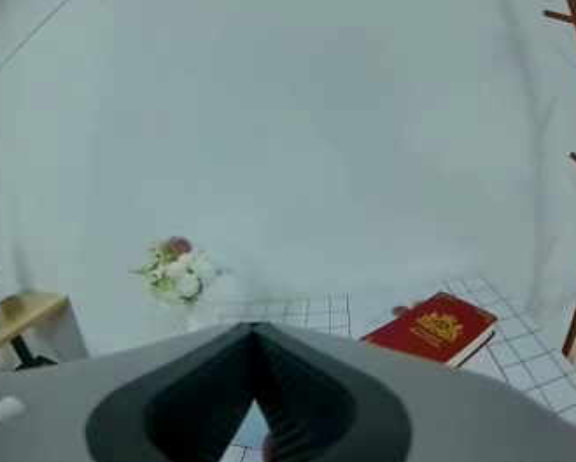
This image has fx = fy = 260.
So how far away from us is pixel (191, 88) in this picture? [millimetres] 699mm.
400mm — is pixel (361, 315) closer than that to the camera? No.
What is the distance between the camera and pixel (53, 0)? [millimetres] 621mm.
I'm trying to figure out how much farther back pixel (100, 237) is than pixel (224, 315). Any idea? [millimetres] 140mm.
